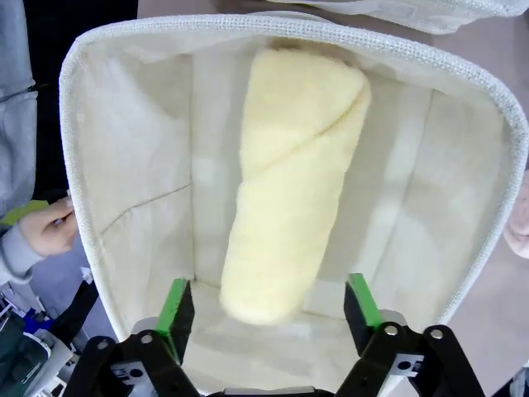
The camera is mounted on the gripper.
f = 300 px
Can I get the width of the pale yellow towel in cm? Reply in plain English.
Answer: Roughly 6.8 cm.
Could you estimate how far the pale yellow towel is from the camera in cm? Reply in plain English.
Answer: It's roughly 18.4 cm from the lens.
